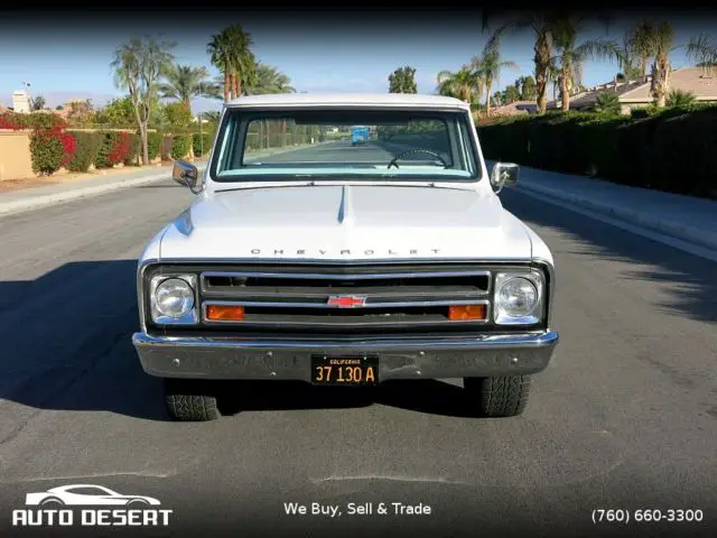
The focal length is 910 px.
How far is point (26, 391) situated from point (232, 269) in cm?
228

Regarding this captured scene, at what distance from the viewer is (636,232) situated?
14867 millimetres

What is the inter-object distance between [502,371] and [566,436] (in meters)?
0.72

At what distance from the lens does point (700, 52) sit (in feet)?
93.1

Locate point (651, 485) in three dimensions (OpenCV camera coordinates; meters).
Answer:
(1.40, 1.03, 4.34)

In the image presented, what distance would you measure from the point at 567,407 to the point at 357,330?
5.64 feet

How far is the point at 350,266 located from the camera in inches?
175

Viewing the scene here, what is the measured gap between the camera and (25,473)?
4.53 meters

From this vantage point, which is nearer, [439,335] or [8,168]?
[439,335]

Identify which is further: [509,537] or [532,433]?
[532,433]

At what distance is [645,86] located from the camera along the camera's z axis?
65.3 metres

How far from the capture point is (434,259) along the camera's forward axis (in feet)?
14.7

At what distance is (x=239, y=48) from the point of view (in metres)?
65.1

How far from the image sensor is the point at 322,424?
523cm

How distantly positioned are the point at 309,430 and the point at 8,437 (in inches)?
65.9

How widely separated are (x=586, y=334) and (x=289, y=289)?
12.4 ft

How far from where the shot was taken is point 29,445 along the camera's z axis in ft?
16.2

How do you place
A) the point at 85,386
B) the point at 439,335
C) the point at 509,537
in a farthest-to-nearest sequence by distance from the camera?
the point at 85,386, the point at 439,335, the point at 509,537

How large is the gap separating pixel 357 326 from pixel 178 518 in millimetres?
1238

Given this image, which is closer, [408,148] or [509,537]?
[509,537]

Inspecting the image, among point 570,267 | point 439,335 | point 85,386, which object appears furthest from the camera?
point 570,267

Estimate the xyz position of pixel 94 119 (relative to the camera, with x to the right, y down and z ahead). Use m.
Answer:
(-16.39, -9.29, 56.53)

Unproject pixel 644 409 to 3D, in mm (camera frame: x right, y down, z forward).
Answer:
(1737, 853, 5523)
